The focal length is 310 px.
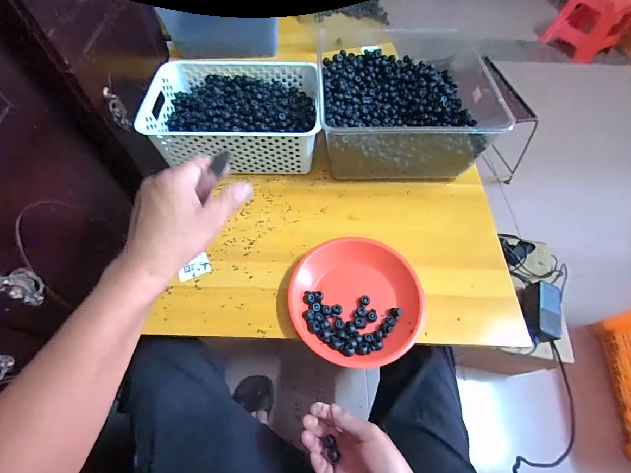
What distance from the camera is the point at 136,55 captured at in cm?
65.6

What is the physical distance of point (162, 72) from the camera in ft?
1.941

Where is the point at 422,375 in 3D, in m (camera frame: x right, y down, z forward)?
(0.171, 0.221, 0.494)

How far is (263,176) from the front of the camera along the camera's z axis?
60.2cm

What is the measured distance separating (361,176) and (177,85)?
1.351ft

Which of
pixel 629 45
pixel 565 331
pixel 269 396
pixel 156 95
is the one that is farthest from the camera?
pixel 629 45

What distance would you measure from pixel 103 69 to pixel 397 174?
1.877 ft

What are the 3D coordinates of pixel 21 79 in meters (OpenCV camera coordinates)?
(-0.411, -0.220, 0.433)

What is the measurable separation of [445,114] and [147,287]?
0.572 meters

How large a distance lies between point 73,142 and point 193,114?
0.206 meters

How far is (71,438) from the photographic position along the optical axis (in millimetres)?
244

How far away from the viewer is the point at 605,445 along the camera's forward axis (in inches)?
46.99

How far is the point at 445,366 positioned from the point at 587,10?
2.301m

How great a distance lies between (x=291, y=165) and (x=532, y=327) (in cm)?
64.0

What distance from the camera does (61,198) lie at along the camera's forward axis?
50.9 cm

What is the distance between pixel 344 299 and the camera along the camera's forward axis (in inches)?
18.67

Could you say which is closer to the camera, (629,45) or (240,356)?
(240,356)

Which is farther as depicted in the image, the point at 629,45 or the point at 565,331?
the point at 629,45

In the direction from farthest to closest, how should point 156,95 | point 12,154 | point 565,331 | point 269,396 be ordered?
point 269,396 → point 565,331 → point 156,95 → point 12,154

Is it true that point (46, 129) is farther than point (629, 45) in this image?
No

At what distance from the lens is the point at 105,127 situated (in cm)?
56.7

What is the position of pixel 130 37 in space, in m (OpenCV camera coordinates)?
(-0.378, -0.406, 0.633)

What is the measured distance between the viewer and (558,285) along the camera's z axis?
74.7 centimetres
